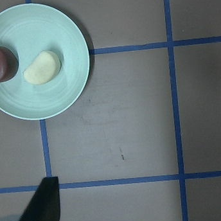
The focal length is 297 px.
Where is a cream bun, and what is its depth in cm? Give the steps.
Pixel: (42, 67)
Edges: (29, 82), (57, 55)
Apparent span = √((57 − 29)² + (82 − 55)²) = 39 px
True span ≈ 6.4 cm
Distance = focal length × true span / apparent span = 297 × 6.4 / 39 = 48.7 cm
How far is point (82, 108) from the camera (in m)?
0.539
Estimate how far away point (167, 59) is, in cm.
52.6
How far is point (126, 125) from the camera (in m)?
0.537
